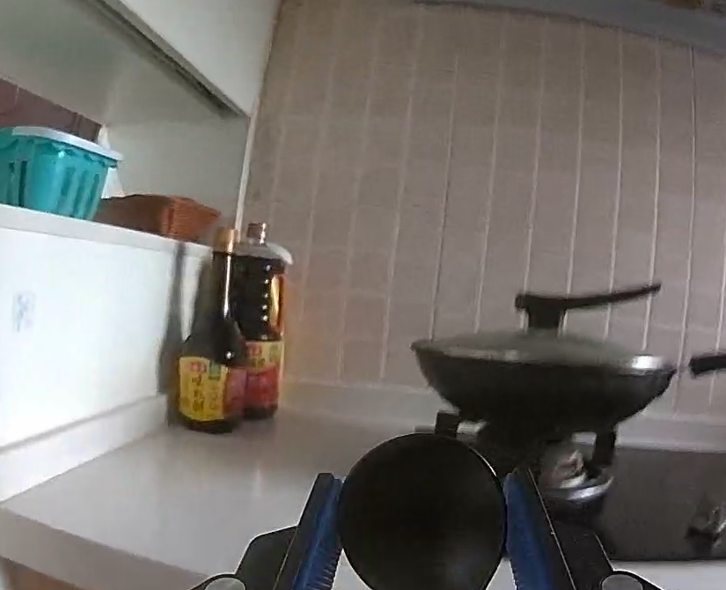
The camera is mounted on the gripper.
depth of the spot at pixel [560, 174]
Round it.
approximately 34 in

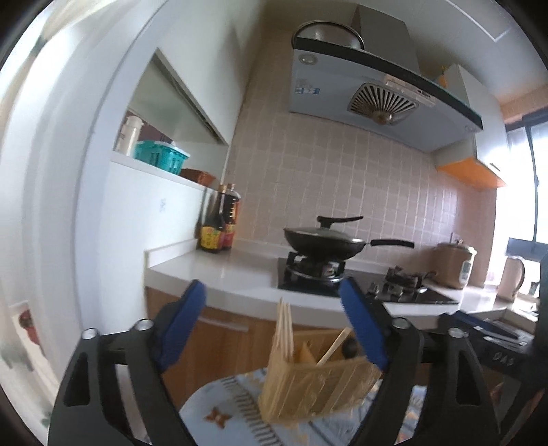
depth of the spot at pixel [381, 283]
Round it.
approximately 29 in

